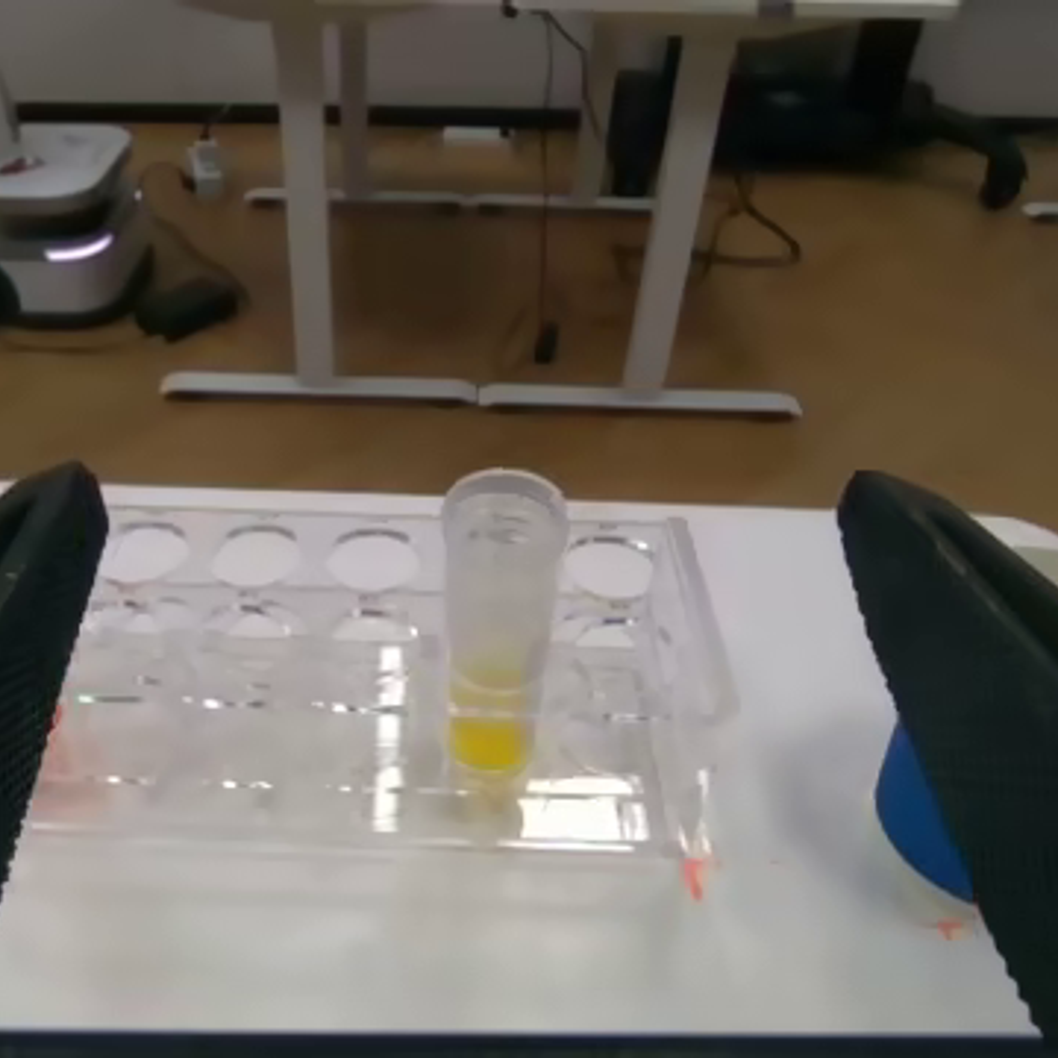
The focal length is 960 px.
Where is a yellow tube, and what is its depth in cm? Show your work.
Pixel: (465, 504)
Endpoints: (448, 626), (551, 623)
Span in pixels = √((551 − 448)² + (626 − 623)²) = 103 px
True span ≈ 2.6 cm
Distance = focal length × true span / span in pixels = 960 × 2.6 / 103 = 24.2 cm
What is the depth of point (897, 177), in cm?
267.1
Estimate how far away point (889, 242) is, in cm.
234.8
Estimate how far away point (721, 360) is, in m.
1.913
